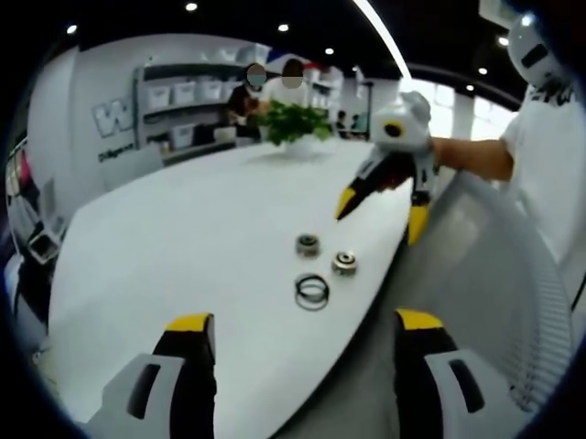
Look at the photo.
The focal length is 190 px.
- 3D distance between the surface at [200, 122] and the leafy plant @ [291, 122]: 215.2 cm.
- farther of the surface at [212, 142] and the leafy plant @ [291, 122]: The surface at [212, 142].
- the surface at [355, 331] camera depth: 20.4 cm.
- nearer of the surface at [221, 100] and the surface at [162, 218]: The surface at [162, 218].
